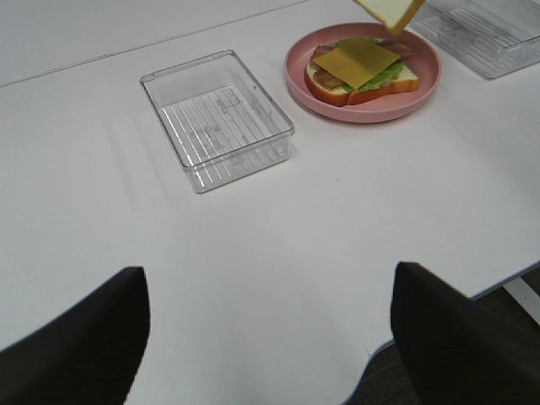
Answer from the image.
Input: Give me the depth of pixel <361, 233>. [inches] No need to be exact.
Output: 17 in
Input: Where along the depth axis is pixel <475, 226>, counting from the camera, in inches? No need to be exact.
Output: 17 in
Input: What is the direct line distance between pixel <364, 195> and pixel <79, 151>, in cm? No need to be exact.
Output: 35 cm
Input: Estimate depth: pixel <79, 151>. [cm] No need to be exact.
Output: 53 cm
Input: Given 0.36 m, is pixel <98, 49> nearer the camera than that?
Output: No
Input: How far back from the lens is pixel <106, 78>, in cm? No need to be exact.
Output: 63 cm
